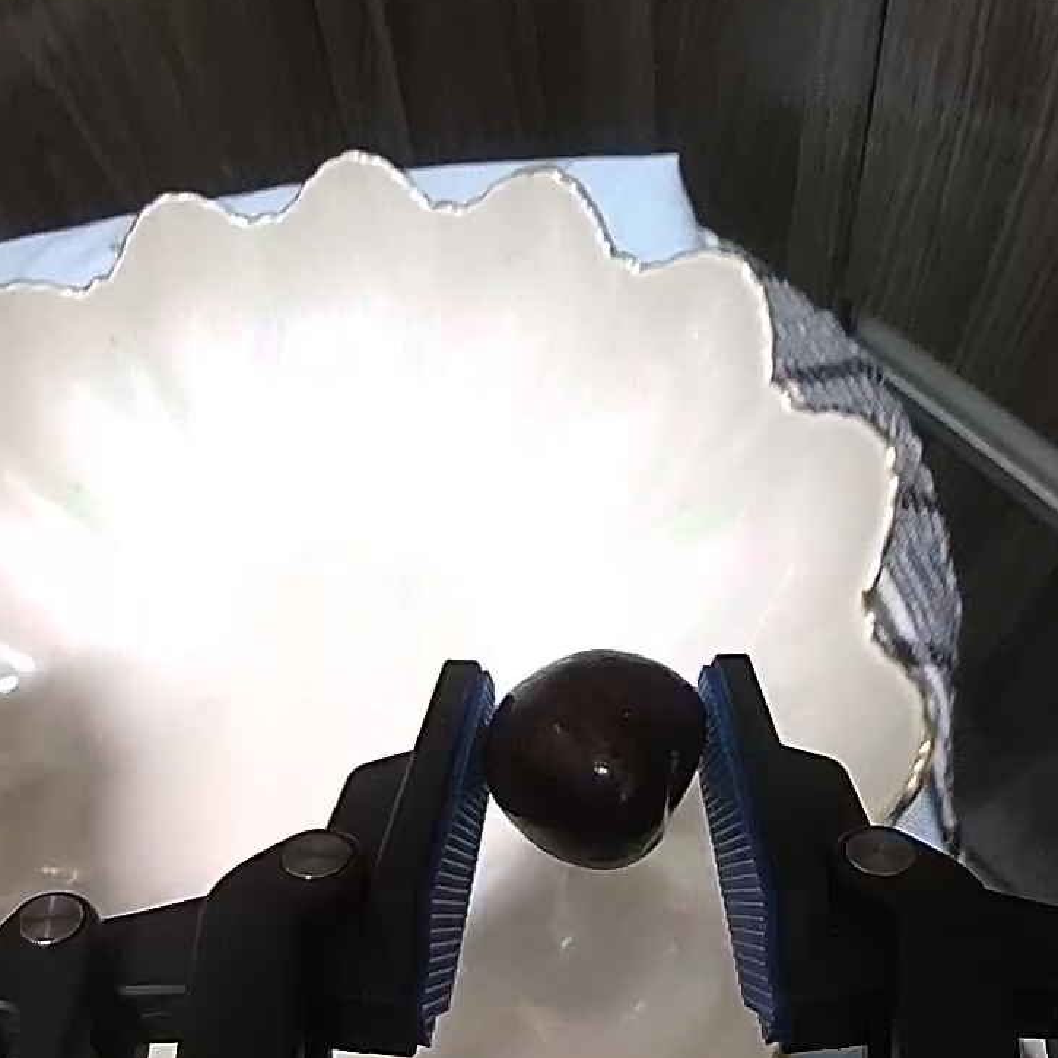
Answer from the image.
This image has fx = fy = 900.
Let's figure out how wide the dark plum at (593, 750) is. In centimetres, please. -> About 2.5 cm
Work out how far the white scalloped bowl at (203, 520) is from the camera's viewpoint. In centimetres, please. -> About 25.8 cm
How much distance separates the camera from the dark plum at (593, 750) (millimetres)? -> About 102 mm
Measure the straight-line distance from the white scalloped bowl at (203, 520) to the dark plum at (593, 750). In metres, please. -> About 0.197 m
